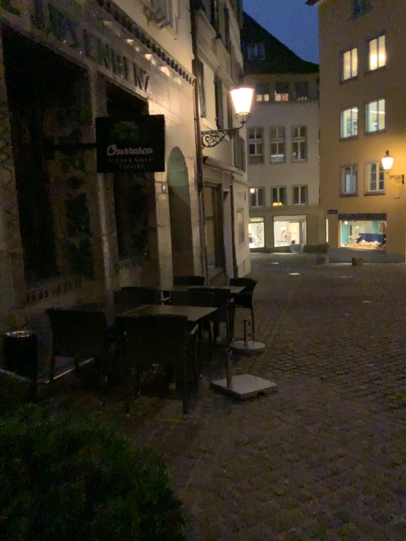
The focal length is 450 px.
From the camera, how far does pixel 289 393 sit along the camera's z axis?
3793 mm

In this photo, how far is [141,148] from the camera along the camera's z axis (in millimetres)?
4832

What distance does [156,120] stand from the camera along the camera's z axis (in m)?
4.93

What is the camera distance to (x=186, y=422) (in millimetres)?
3266

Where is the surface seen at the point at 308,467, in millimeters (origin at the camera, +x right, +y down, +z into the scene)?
(607, 1152, 2535)

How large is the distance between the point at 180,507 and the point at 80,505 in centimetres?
55

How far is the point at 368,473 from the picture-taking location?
2.44m

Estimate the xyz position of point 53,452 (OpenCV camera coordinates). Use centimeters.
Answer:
(-35, 44, 105)

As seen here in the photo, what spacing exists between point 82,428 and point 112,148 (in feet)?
13.7

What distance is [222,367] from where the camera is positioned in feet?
15.3

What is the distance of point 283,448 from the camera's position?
2795 mm

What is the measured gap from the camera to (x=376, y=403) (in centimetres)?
344

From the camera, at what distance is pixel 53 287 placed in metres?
4.73

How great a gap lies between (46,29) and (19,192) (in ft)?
5.59

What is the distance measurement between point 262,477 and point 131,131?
3.73 m

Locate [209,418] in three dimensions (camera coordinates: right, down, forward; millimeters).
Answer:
(54, 1150, 3330)

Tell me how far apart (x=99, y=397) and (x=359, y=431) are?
2078 mm
